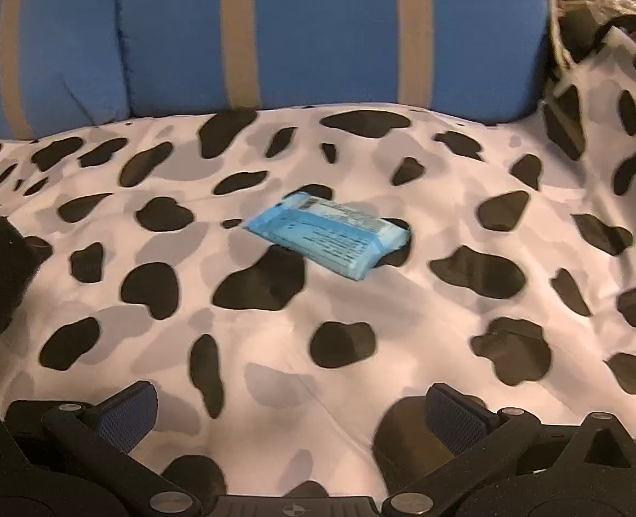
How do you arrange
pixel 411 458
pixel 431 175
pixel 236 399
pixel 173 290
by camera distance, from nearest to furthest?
pixel 411 458 → pixel 236 399 → pixel 173 290 → pixel 431 175

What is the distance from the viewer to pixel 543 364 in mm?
250

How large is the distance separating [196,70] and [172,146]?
0.112 meters

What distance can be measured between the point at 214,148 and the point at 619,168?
0.485m

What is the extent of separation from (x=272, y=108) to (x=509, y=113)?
0.320 metres

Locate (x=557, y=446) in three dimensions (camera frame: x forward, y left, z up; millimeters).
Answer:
(76, -56, -42)

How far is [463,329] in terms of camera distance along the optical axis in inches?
10.93

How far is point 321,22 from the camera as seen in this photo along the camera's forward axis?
44.8cm

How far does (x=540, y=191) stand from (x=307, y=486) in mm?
378

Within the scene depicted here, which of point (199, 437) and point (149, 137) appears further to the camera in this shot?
point (149, 137)

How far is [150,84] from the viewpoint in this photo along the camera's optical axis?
20.47 inches

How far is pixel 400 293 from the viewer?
0.990 ft

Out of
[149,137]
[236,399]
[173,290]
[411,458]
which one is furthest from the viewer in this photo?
[149,137]

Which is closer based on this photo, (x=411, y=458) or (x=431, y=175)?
(x=411, y=458)

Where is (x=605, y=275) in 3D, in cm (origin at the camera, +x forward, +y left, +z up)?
(31.7, -27.1, -1.1)

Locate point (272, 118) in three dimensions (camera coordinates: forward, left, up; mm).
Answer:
(509, 57, 182)

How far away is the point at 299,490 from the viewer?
0.215 m

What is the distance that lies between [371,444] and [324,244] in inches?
6.65

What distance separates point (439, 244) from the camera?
0.346 metres

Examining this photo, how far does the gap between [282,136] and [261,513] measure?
0.468 meters

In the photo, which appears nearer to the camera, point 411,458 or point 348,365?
point 411,458

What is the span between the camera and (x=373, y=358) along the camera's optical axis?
26.6cm

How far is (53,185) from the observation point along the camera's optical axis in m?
0.433
